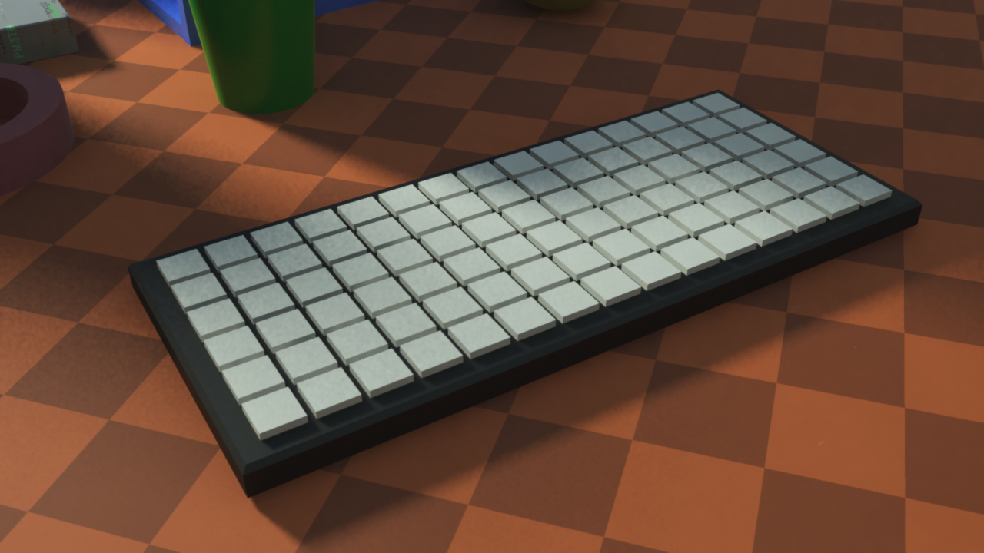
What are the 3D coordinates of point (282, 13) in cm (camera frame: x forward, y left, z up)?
(51.2, 10.2, 12.9)

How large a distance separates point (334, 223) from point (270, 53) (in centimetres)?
14.0

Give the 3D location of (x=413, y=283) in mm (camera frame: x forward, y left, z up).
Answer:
(391, 29, -2)

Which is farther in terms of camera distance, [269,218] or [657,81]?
[657,81]

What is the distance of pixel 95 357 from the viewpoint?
1.258ft

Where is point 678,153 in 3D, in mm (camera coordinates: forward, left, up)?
(476, -85, 56)

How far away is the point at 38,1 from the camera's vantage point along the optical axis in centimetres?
61.4

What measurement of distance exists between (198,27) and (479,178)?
17.8cm

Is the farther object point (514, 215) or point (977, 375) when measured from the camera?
point (514, 215)

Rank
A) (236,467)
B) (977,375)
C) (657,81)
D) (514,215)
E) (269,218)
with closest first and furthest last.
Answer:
(236,467)
(977,375)
(514,215)
(269,218)
(657,81)

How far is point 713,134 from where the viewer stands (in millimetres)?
486

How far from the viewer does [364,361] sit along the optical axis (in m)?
0.354

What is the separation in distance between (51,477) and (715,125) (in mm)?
322

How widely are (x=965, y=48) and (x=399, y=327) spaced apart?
0.415 m

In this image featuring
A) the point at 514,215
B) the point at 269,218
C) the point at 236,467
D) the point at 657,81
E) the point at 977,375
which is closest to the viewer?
the point at 236,467

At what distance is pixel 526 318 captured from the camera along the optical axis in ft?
1.224

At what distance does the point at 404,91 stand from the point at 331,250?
0.587 ft

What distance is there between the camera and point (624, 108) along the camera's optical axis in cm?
54.5

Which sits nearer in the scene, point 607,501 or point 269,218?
point 607,501

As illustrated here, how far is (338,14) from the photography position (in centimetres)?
65.3

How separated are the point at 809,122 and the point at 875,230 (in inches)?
4.47

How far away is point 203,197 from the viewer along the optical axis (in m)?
0.475

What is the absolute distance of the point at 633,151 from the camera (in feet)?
1.550
